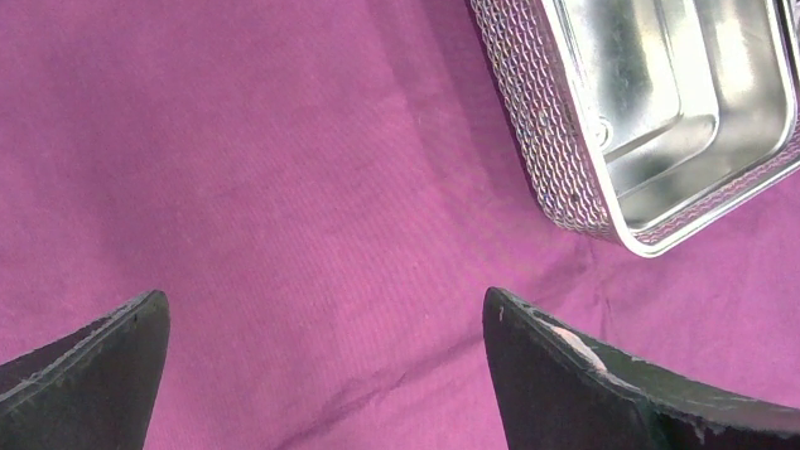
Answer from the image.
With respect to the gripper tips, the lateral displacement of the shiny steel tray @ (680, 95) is 23.5cm right.
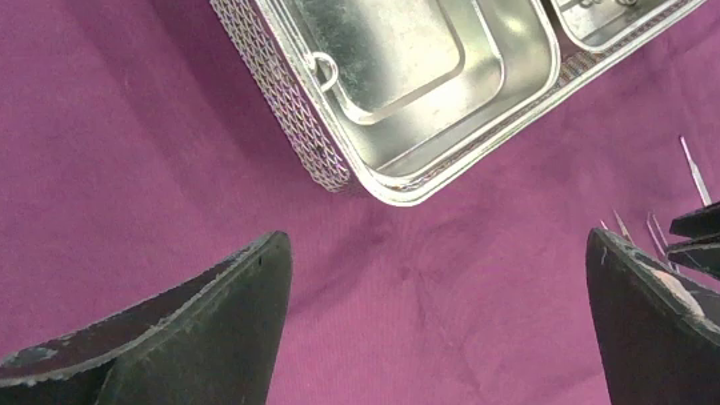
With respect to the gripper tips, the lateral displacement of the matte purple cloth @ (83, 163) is 15.5cm left.
